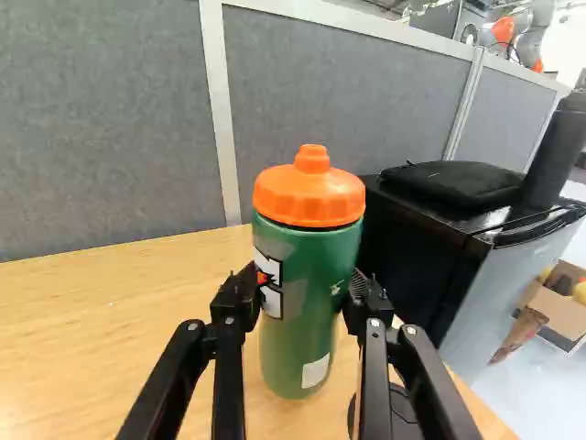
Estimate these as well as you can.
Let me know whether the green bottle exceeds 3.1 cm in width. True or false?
True.

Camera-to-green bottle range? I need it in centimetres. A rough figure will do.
15

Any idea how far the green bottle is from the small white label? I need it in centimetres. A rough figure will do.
5

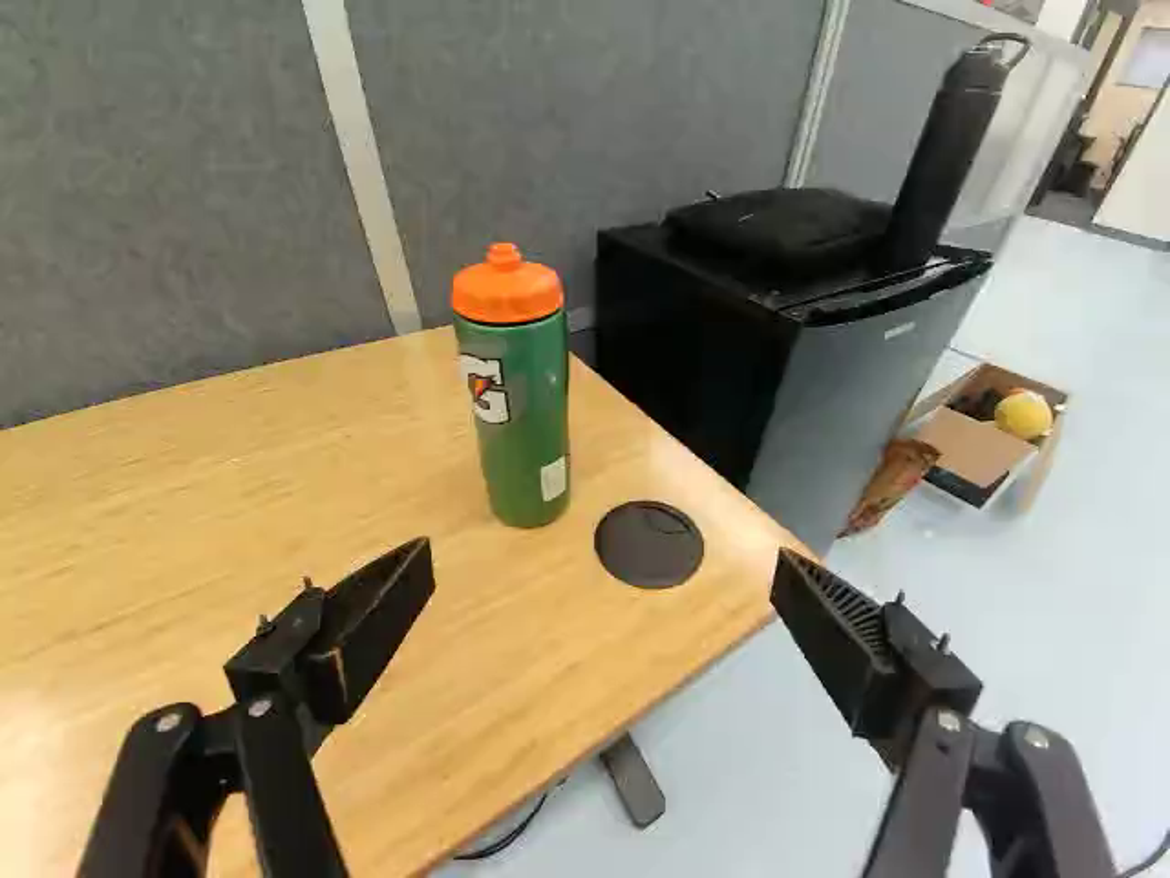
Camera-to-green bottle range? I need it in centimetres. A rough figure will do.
30

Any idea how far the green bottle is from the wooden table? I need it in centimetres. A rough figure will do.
32

